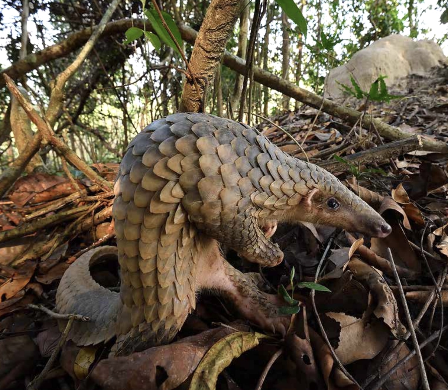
**Distance of the fallen branch located at [54, 137] from the lens?**
It's about 870 mm away.

**Taking the point at [207, 35] as the reference, how far behind it is the point at [25, 60] in depth?**
I'd say 574 mm.

**If you stretched a string from the thin stick located at [320, 321] straight to the point at [25, 60], how long would it be?**
Looks like 1218 mm.

**Compute the depth of the thin stick located at [320, 321] in camera coordinates.**
Looks like 563 mm.

**How far back from the lens is the point at [362, 275]?**
Close to 629 mm.

